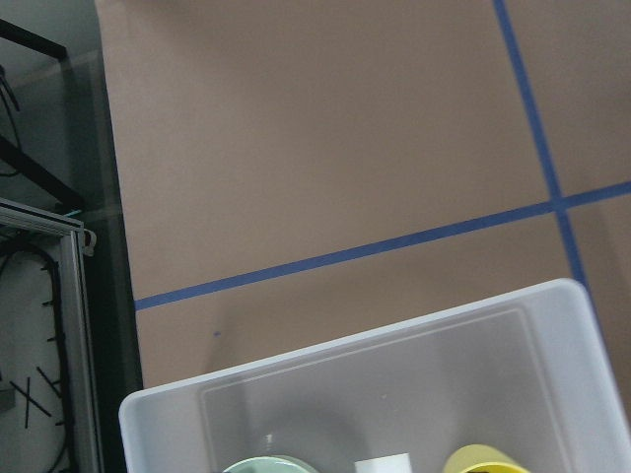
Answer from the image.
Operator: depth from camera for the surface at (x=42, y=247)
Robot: From the viewpoint of this photo, the surface at (x=42, y=247) is 124.4 cm away.
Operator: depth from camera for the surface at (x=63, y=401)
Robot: From the viewpoint of this photo, the surface at (x=63, y=401) is 115.8 cm away.
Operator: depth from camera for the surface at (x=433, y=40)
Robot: From the viewpoint of this photo, the surface at (x=433, y=40) is 42.5 cm away.
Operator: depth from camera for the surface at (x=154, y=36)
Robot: From the viewpoint of this photo, the surface at (x=154, y=36) is 47.9 cm away.
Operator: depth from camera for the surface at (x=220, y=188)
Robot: From the viewpoint of this photo, the surface at (x=220, y=188) is 44.1 cm away.
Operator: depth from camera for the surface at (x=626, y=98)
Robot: From the viewpoint of this photo, the surface at (x=626, y=98) is 38.6 cm away.
